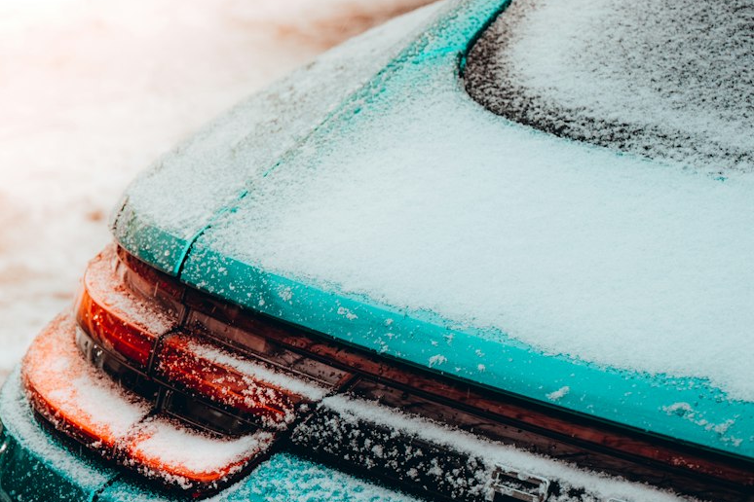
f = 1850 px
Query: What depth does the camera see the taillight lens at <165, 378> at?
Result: 2.53 metres.
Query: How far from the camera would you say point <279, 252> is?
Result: 2.48 metres.
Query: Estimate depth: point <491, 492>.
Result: 2.37 metres.
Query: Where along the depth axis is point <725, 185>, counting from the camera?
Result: 2.48 metres.
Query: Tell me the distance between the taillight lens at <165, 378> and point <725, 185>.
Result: 0.80 metres.
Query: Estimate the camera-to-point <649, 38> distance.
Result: 2.71 metres.
